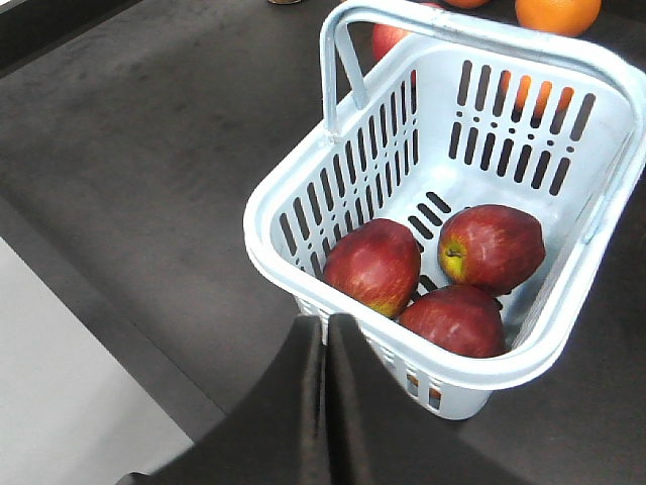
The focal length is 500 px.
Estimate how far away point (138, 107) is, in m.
0.635
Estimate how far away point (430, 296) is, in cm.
36.3
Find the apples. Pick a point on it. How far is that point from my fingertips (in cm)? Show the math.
Where the fingertips would meet: at (320, 354), depth ≈ 12.0 cm
Apples: at (373, 265), depth ≈ 37.2 cm
Forward = object depth - fingertip depth = 37.2 - 12.0 = 25.2 cm
Right of the fingertips ≈ 3.9 cm
Down from the fingertips ≈ -0.3 cm
Total distance = √(forward² + right² + down²) = √(25.2² + 3.9² + (-0.3)²) = 25.5 cm
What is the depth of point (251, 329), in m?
0.429
